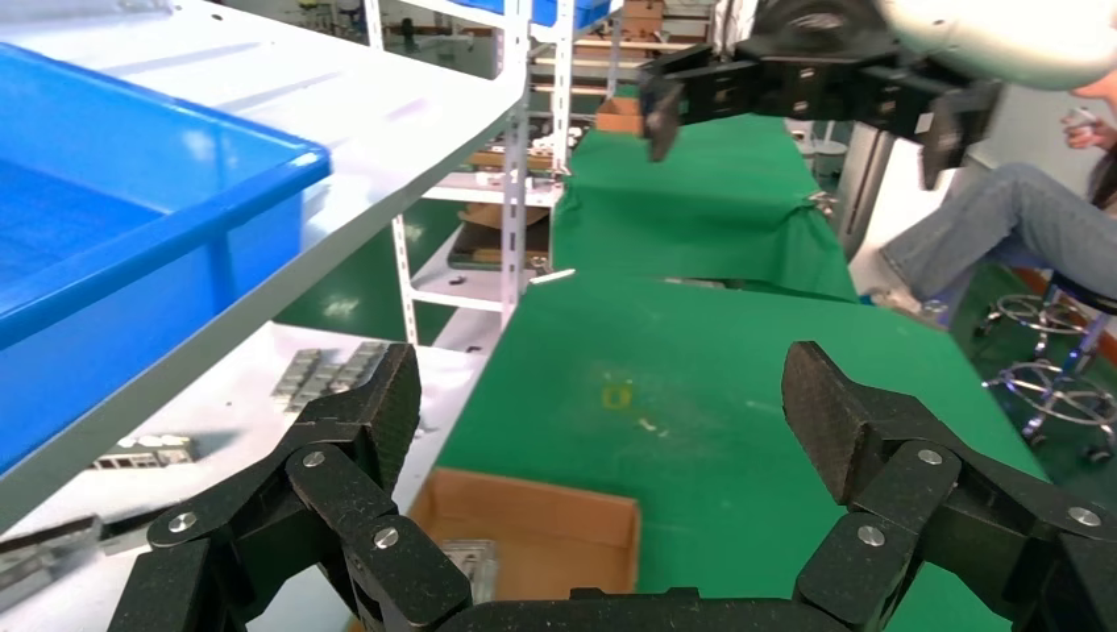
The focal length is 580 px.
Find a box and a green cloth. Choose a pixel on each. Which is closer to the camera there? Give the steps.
Box: at (564, 529), depth: about 51.3 cm
Green cloth: at (700, 216), depth: about 137.7 cm
Compare the depths: 51.3 < 137.7
Answer: box
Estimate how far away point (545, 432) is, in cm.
62.5
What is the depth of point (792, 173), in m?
1.435
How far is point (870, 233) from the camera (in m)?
1.840
